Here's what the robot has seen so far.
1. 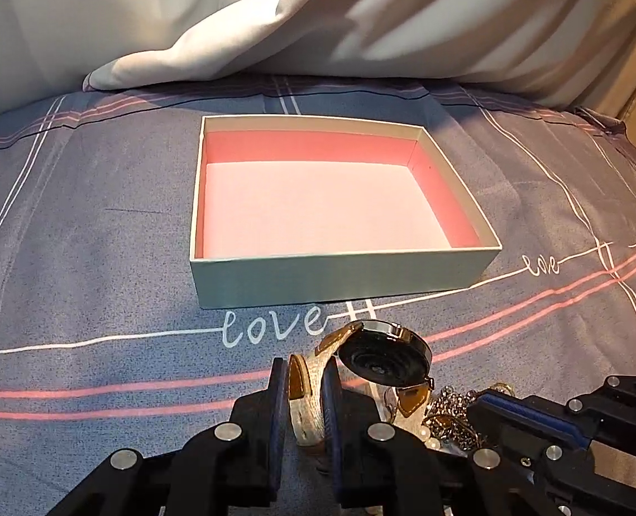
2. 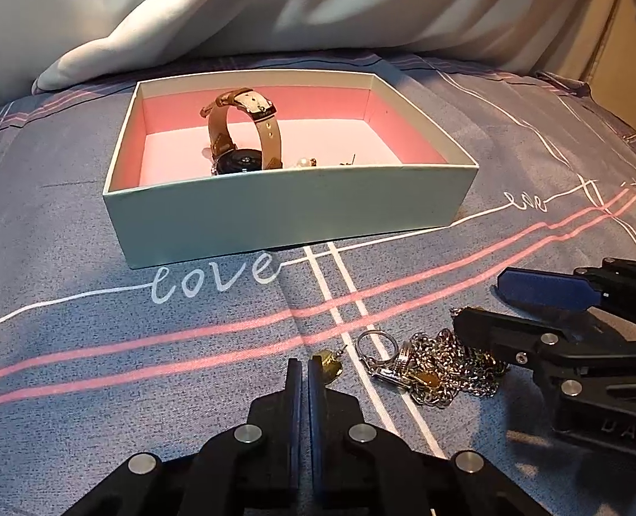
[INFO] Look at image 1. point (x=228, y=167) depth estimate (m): 0.282
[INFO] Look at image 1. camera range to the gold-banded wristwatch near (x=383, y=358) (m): 0.134
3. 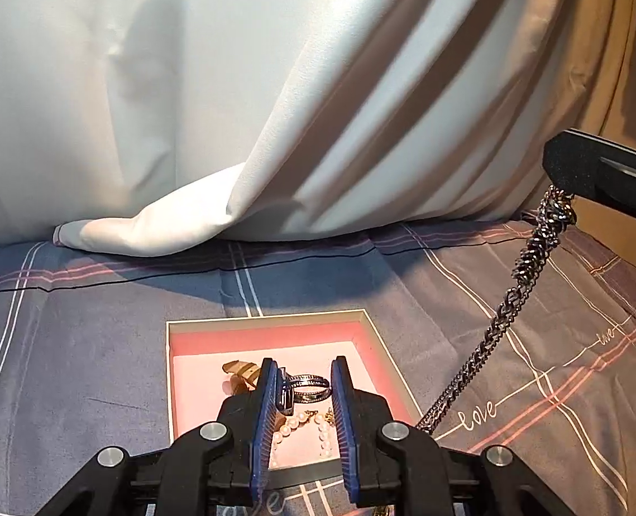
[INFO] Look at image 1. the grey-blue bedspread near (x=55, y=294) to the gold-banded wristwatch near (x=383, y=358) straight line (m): 0.211
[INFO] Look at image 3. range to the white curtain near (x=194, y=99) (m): 0.300
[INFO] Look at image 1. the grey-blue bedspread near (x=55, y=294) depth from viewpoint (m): 0.181
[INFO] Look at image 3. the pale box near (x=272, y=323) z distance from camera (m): 0.317
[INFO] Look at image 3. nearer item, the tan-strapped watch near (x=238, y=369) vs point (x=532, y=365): tan-strapped watch near (x=238, y=369)
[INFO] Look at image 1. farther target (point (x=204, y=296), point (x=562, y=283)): point (x=562, y=283)
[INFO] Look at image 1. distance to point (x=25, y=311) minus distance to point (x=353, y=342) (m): 0.040
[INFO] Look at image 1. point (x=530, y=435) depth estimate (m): 0.108
